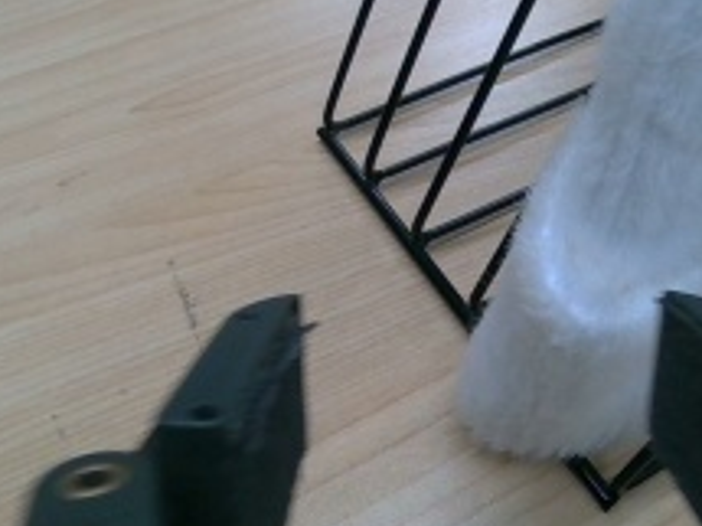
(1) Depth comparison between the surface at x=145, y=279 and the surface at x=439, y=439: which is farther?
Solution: the surface at x=145, y=279
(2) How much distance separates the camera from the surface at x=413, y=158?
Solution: approximately 24.5 centimetres
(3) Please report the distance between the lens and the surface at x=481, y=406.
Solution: approximately 16.4 centimetres
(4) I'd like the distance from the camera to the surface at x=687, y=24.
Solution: approximately 11.3 centimetres
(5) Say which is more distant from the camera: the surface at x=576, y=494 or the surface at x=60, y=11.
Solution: the surface at x=60, y=11
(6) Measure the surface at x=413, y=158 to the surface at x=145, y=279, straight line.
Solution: approximately 9.6 centimetres
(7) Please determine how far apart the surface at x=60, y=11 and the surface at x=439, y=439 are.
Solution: approximately 26.1 centimetres
